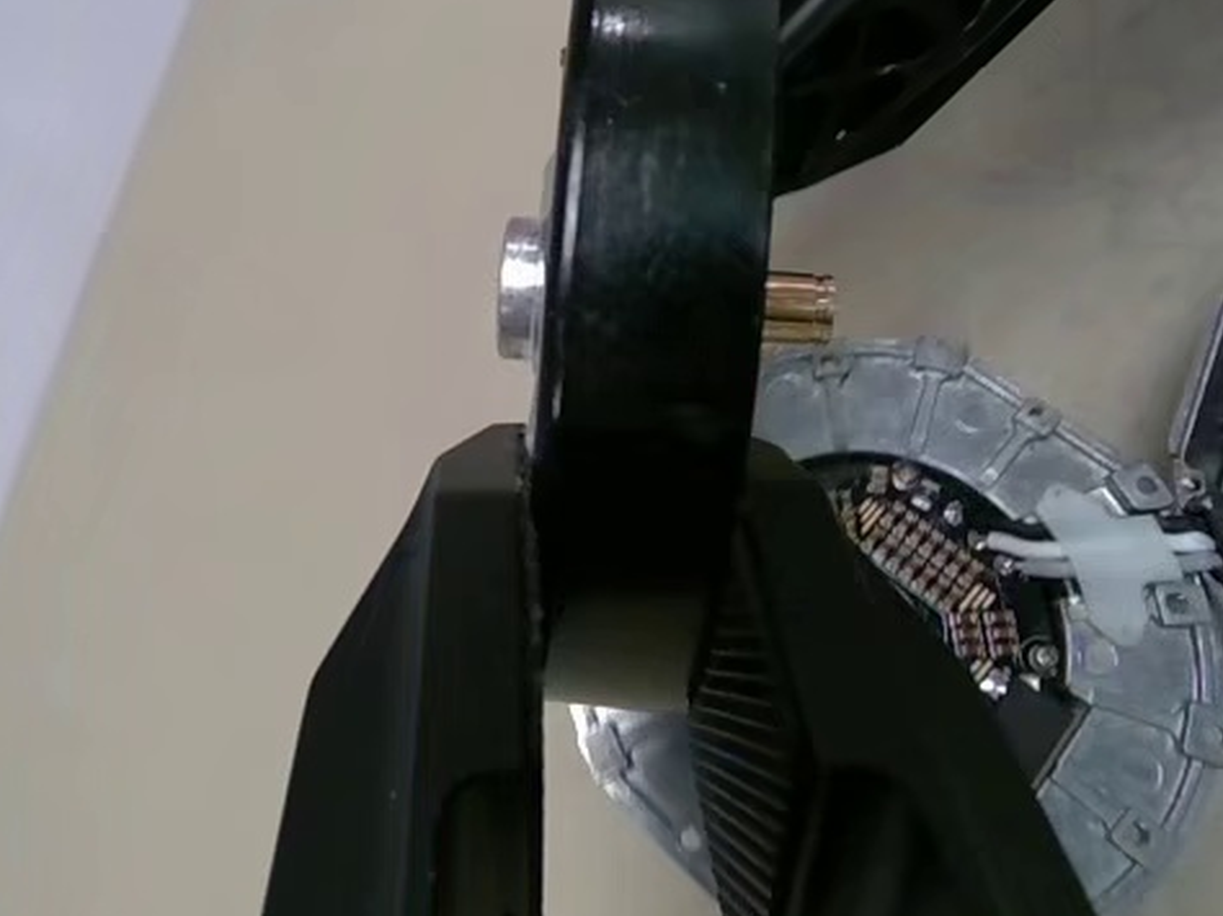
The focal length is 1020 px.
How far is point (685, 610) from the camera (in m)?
0.08
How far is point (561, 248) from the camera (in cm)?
7.1
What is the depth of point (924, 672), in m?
0.06
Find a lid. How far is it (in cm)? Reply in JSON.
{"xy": [932, 458], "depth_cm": 15.8}
